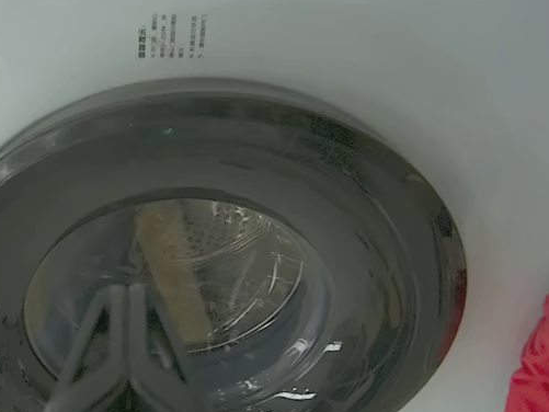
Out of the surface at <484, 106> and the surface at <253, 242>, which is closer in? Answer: surface at <484, 106>
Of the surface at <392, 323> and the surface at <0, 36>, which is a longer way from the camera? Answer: surface at <392, 323>
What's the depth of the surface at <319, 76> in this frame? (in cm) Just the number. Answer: 42.4
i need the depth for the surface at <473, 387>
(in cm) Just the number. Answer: 65.3
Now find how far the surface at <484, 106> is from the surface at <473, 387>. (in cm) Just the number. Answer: 33.6
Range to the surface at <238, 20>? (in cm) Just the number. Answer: 38.8
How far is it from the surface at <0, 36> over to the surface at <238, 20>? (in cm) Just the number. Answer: 16.3
